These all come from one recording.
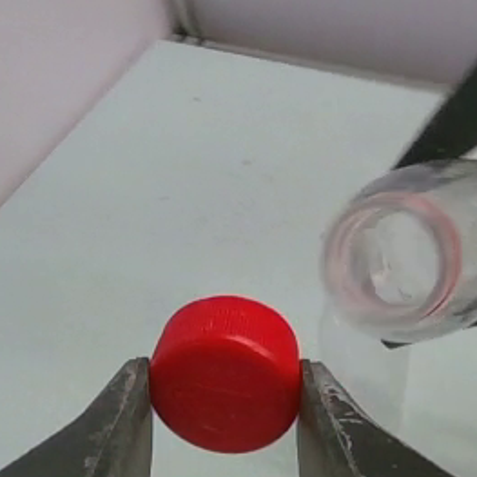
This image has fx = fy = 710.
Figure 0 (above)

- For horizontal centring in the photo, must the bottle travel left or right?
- Left.
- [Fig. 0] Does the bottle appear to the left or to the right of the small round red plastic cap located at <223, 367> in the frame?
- Right.
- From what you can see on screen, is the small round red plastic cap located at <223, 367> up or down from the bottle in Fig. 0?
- Down.
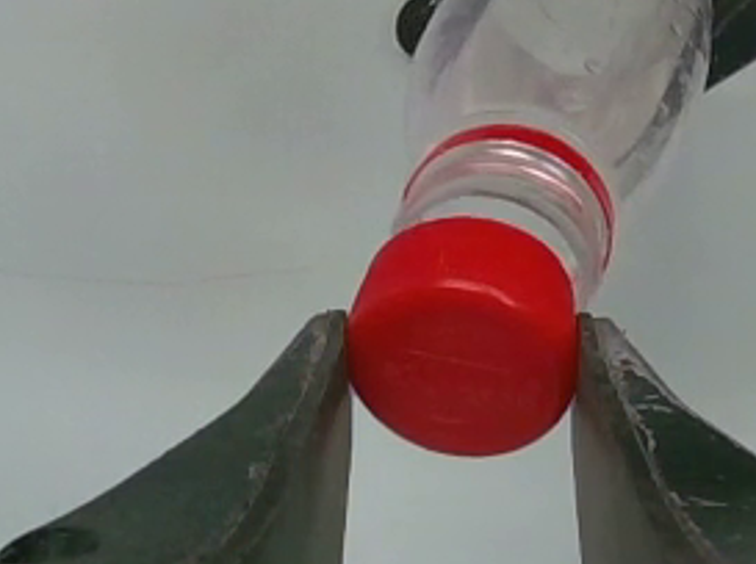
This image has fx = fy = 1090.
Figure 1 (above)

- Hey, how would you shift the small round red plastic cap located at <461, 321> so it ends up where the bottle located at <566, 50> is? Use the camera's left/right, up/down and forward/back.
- Right: 1.6 cm, up: 3.8 cm and forward: 3.6 cm.
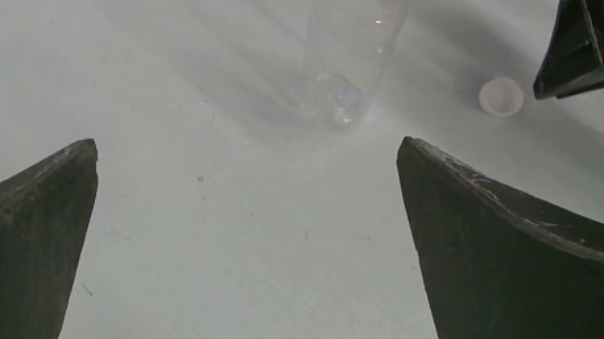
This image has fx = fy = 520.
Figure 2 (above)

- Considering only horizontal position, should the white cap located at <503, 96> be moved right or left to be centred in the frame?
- Left.
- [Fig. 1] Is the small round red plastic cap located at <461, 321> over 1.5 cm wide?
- Yes.
